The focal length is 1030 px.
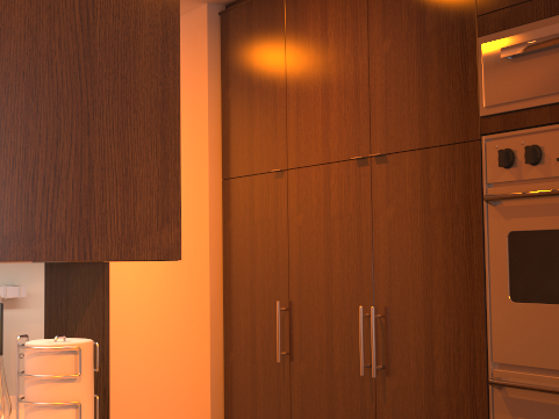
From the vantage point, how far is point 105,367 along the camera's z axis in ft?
8.65

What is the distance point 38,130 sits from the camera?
213 centimetres

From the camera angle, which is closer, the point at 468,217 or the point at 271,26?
the point at 468,217

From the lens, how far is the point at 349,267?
3942 mm

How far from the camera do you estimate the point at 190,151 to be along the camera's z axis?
5012 millimetres

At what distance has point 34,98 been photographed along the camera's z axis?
83.7 inches

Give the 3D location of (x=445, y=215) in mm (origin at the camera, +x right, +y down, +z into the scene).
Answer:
(555, 19, 3464)

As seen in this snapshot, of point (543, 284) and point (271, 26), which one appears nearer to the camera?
point (543, 284)

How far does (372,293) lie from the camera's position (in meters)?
3.81

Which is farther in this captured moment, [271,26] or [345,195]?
[271,26]

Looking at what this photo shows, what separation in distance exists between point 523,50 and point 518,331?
85 centimetres

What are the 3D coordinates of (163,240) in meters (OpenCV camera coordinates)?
(-0.26, 0.07, 2.26)

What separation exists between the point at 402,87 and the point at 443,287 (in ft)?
2.40

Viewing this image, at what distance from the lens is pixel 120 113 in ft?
7.30

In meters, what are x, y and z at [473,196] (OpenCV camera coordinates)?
(0.63, -0.04, 3.35)

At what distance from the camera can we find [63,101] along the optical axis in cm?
216

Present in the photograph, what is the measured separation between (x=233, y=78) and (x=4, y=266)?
253cm

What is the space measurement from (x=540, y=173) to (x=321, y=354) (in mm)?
1373

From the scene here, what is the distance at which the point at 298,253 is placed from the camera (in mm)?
4257

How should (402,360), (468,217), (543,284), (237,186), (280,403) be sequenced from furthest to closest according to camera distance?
(237,186) > (280,403) > (402,360) > (468,217) > (543,284)

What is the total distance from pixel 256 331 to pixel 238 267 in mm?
318

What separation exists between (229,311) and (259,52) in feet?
3.92

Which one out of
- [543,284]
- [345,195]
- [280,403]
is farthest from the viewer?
[280,403]
